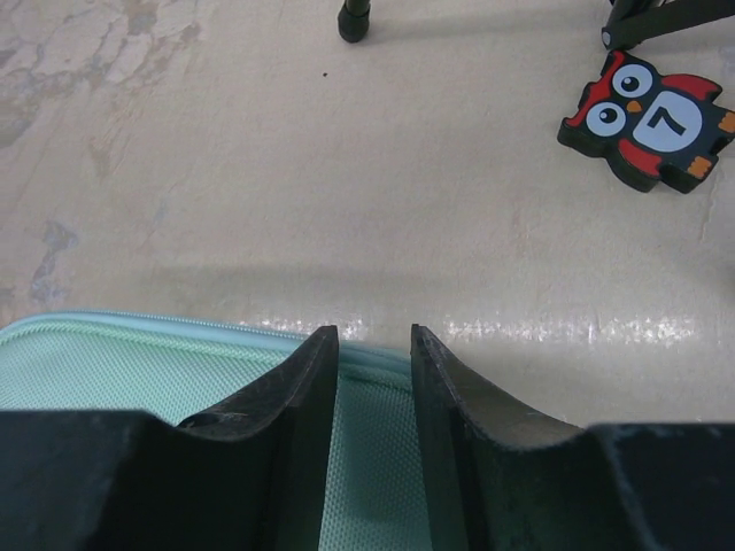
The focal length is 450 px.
the kit at pixel column 128, row 367 lateral displacement: Left by 100mm.
the kit at pixel column 128, row 367 distance from viewpoint: 182mm.
